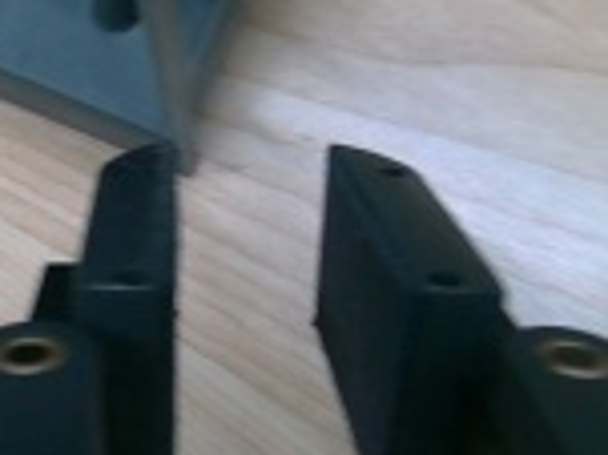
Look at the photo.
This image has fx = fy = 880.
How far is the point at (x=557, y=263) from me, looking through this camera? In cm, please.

15.2 cm

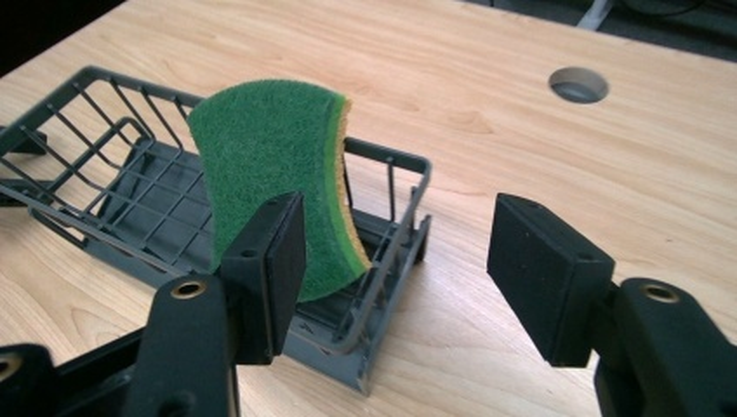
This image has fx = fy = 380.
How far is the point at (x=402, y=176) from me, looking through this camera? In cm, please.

29.6 cm

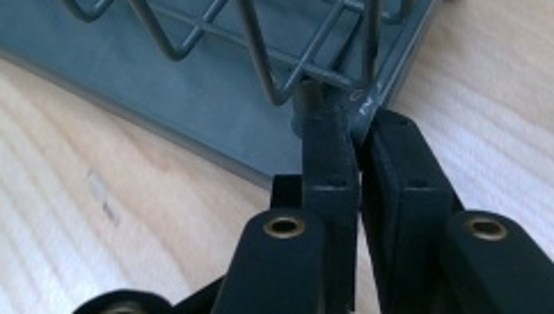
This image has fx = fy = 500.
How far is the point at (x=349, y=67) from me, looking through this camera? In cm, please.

13.6 cm

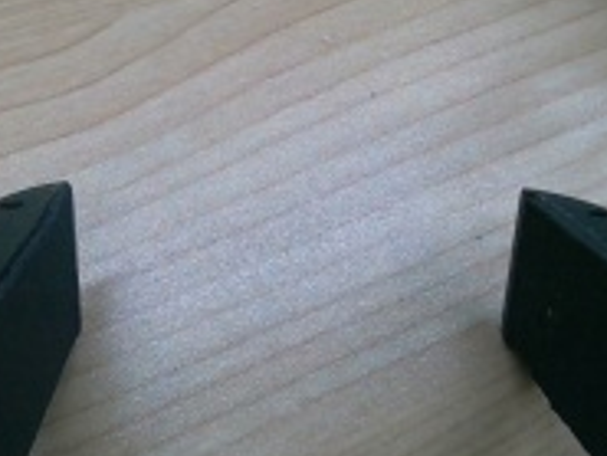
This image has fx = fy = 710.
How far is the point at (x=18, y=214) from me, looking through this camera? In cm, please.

8.0 cm

